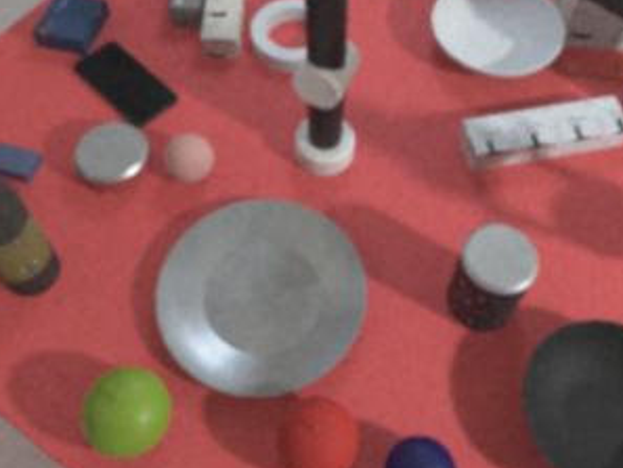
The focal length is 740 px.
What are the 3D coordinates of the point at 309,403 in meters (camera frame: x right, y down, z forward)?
(-0.001, 0.152, 0.697)

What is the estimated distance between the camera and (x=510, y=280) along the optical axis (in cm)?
70.0

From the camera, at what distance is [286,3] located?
98.4 cm

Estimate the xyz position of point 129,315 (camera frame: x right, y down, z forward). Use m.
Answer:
(-0.192, 0.084, 0.803)

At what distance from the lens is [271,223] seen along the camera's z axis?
840mm

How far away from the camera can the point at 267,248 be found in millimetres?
834

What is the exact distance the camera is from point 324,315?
31.32 inches

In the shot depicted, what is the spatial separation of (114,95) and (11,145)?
136 mm

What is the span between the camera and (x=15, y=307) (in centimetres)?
80.8

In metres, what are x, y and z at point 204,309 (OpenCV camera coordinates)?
(-0.113, 0.078, 0.802)

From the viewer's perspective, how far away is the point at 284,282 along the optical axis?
2.676 feet

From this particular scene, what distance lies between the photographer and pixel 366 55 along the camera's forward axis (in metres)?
0.971

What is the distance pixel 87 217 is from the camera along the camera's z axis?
858mm
